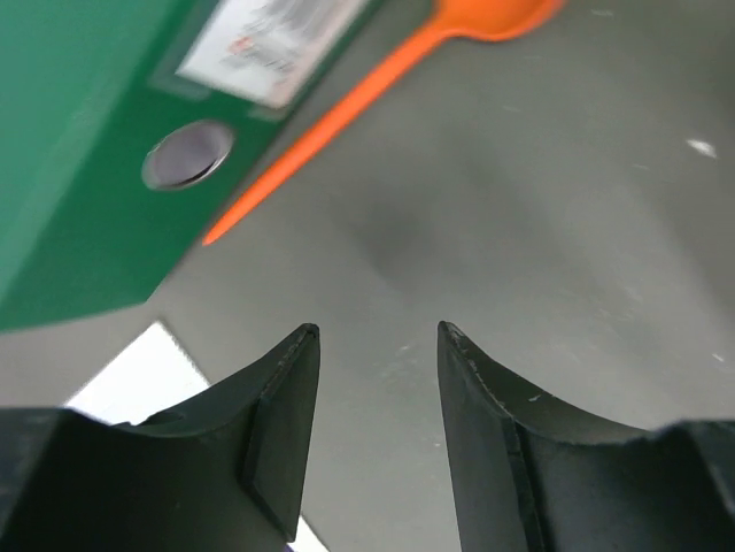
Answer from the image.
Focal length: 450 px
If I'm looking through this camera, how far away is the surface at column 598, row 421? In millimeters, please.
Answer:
71mm.
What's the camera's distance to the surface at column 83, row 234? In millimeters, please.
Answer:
That's 139mm.
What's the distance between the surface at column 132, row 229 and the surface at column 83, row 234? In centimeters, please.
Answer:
That's roughly 1.7cm.
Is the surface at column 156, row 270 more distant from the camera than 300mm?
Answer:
no
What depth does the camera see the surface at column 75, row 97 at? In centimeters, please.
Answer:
I'd say 11.5cm.
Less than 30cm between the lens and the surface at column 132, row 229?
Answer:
yes
